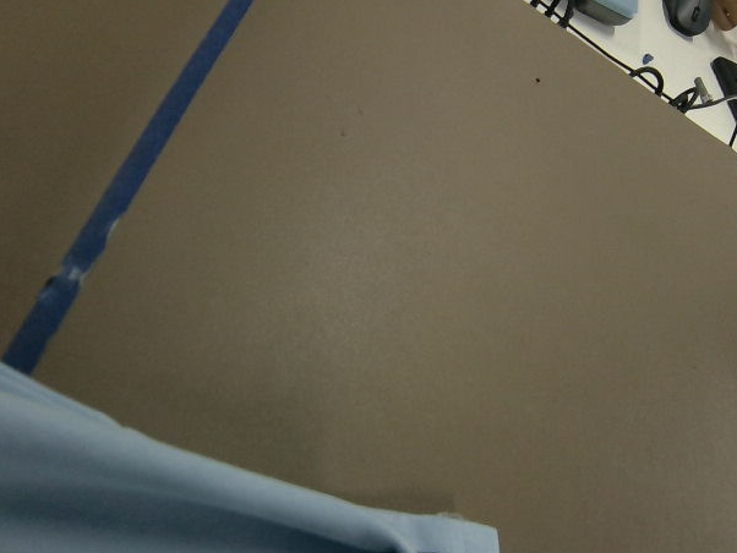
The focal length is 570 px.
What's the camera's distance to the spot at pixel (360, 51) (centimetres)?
32.0 cm.
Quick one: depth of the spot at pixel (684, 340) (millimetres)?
351 mm.
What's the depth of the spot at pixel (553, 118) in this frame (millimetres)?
385 mm.
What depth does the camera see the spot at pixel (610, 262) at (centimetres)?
34.9 cm.
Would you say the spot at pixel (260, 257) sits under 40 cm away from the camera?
Yep.
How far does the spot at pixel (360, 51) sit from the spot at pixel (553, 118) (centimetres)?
14.7 cm.
